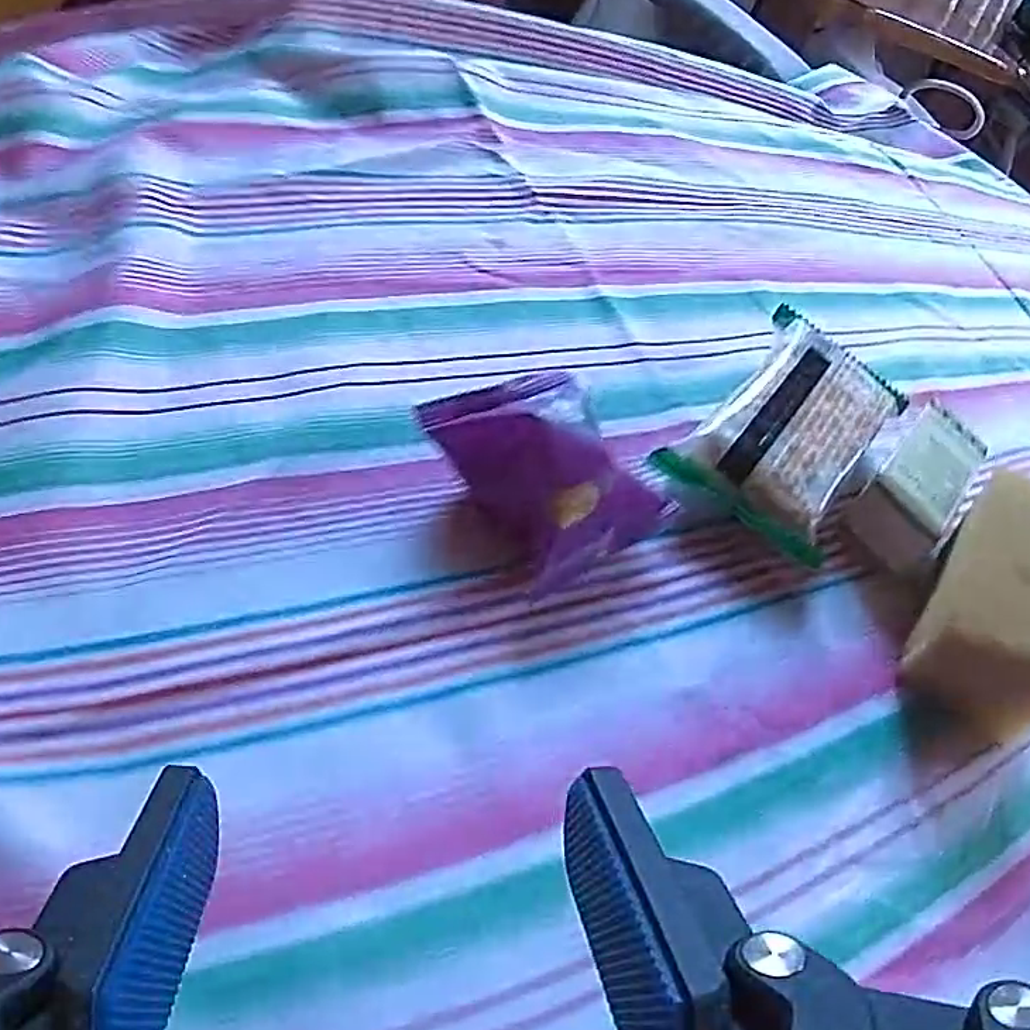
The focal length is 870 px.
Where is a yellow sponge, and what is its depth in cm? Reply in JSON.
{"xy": [999, 642], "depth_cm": 19.5}
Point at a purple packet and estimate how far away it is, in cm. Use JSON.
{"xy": [529, 457], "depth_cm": 21.6}
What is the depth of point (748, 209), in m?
0.371
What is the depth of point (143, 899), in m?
0.082
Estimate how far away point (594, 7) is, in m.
1.107
